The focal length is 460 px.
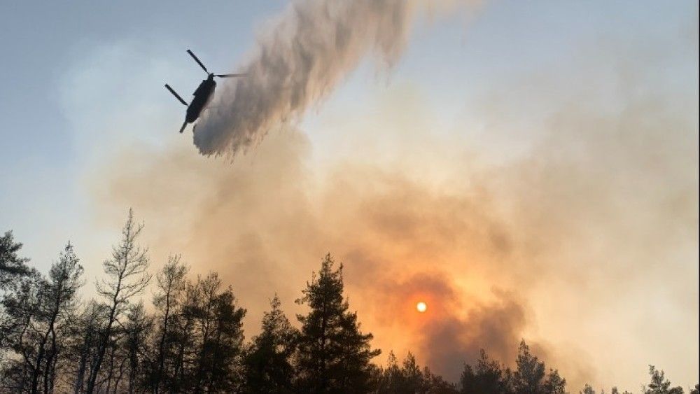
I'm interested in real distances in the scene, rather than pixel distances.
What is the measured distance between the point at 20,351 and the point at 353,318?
22.2m

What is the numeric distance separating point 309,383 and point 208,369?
7397 millimetres

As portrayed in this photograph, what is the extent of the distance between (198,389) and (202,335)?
375 centimetres

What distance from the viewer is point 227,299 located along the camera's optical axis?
36.7 metres

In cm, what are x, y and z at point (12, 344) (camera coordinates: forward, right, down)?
(2947, -2178, 955)

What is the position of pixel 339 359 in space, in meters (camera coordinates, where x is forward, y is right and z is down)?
(33.53, -0.80, 11.94)

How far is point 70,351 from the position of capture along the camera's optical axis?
3334 centimetres

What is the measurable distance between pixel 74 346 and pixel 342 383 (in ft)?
59.6

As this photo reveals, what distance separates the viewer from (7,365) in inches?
1224

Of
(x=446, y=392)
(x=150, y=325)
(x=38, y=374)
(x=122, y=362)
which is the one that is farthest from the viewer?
(x=446, y=392)

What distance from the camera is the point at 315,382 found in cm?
3241

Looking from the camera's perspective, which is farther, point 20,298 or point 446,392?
point 446,392

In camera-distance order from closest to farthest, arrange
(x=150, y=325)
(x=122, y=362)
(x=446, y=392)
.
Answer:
(x=150, y=325)
(x=122, y=362)
(x=446, y=392)

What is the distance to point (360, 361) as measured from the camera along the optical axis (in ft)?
111

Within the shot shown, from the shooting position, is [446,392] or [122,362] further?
[446,392]

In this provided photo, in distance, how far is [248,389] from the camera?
34.2 metres

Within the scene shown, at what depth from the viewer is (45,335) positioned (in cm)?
2892

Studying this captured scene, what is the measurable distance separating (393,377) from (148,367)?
123 feet

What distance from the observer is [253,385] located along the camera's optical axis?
112 feet

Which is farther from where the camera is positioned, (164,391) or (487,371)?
(487,371)

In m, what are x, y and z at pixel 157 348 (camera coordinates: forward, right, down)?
(34.69, -14.67, 11.56)

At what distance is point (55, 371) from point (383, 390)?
3585 centimetres

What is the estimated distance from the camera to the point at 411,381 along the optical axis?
202ft
